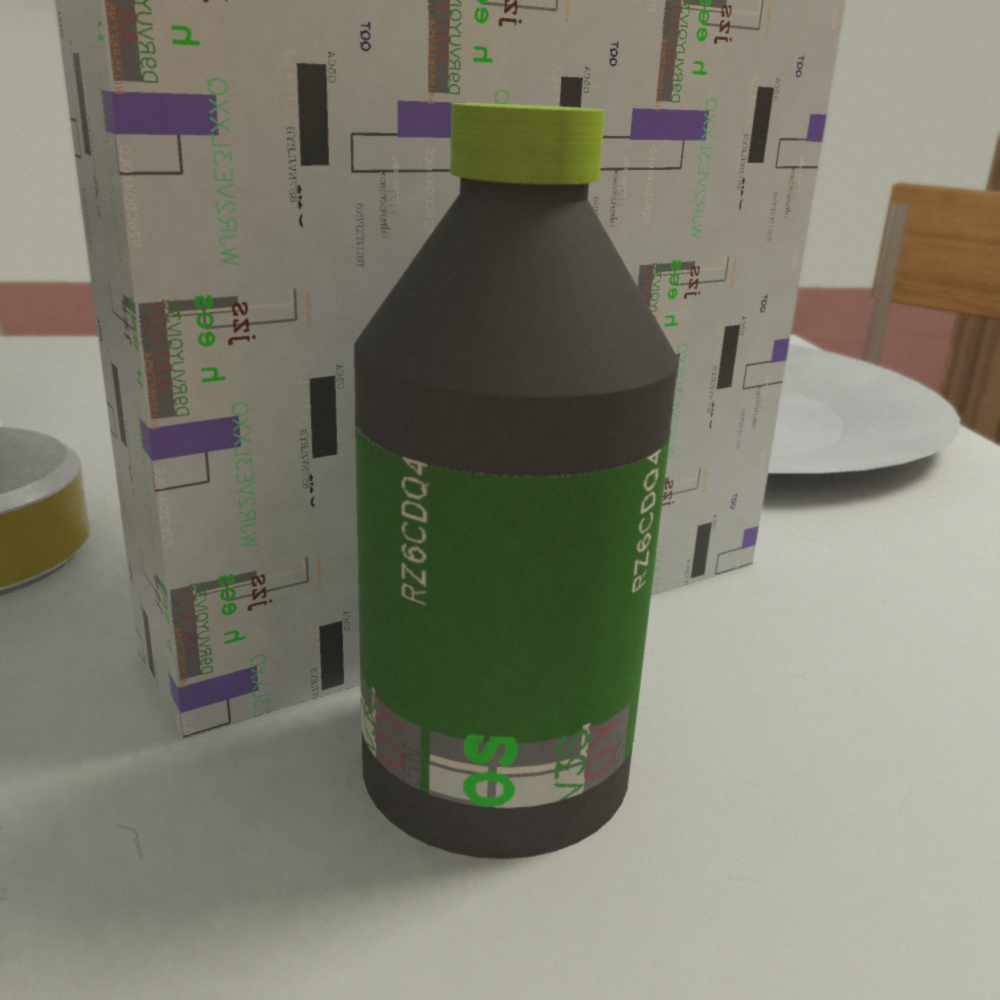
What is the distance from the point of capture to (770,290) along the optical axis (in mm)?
311

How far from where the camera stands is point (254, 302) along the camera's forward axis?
8.66 inches

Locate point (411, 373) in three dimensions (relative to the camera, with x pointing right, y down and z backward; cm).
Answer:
(-1.7, -2.4, -18.0)

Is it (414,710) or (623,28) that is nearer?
(414,710)

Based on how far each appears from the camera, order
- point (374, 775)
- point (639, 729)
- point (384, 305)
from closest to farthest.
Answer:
point (384, 305) → point (374, 775) → point (639, 729)

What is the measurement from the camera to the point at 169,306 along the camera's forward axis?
0.21 meters

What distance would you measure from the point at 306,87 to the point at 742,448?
0.19m

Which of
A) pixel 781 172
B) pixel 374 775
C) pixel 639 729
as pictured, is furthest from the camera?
pixel 781 172

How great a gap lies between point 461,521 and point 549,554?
0.061 feet

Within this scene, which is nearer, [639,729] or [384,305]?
[384,305]

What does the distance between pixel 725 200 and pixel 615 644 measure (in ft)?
0.50

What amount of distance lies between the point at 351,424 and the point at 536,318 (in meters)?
0.08

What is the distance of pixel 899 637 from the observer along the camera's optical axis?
31.6 centimetres

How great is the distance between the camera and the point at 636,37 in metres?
0.25

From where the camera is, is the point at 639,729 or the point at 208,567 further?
the point at 639,729

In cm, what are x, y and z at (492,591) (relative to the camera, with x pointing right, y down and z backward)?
(-0.2, 1.8, -19.1)

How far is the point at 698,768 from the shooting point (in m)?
0.25

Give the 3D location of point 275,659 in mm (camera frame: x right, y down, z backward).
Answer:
(-61, 43, -259)

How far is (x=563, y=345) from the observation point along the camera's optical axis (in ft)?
0.58

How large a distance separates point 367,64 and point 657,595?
198mm

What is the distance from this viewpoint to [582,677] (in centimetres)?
20.4

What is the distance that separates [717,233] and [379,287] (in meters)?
0.11

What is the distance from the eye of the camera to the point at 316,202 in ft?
0.72
